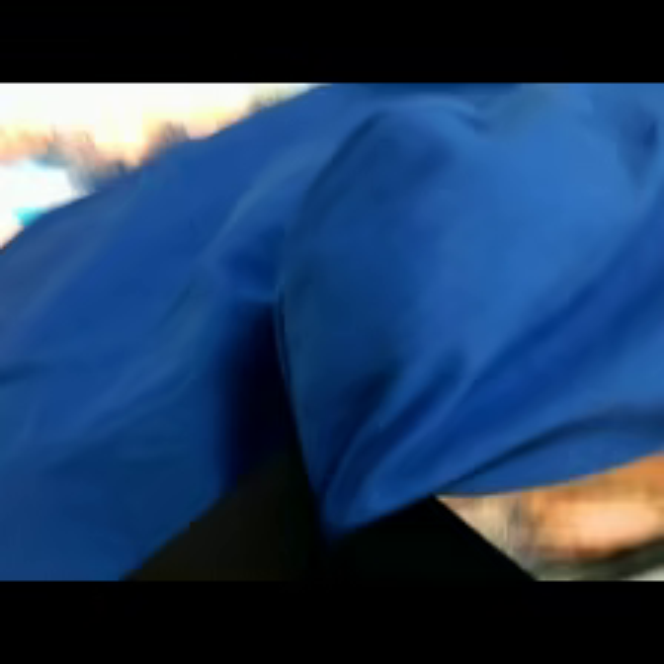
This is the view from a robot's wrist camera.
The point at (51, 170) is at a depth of 0.456 meters.
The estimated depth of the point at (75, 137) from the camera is 0.463 meters.
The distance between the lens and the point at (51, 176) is 0.455 meters.
